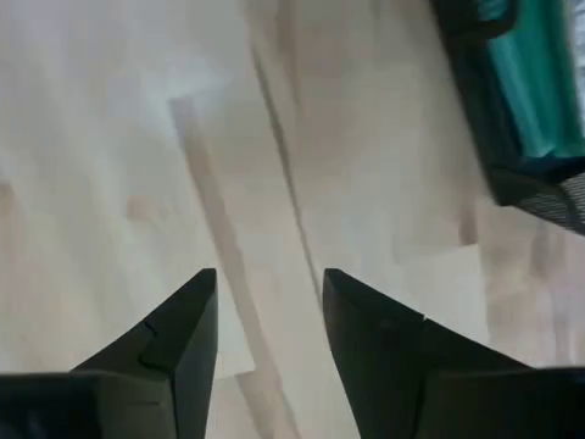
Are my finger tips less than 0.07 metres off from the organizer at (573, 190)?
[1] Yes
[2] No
[2] No

